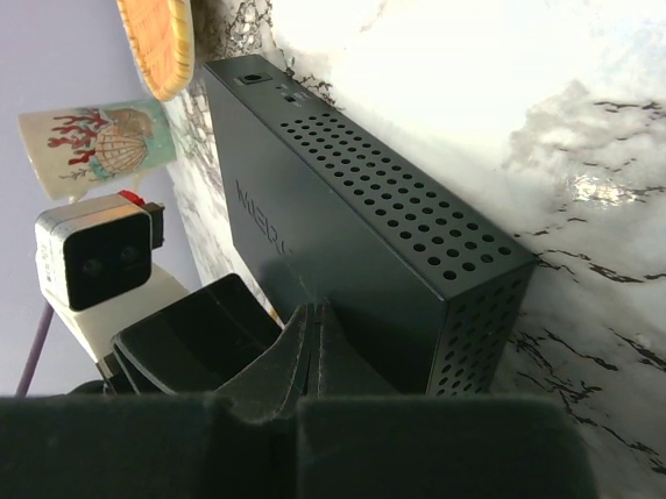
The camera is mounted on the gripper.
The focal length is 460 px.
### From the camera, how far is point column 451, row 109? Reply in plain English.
Estimated at 4.2 inches.

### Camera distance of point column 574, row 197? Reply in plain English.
The camera is 3.3 inches from point column 574, row 197.

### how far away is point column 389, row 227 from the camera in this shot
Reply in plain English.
Roughly 4.0 inches.

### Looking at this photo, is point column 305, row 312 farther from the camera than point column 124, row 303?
Nope.

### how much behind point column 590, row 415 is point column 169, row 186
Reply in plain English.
Point column 169, row 186 is farther by 23.1 inches.

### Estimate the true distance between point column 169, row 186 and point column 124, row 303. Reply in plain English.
Roughly 19.9 inches.

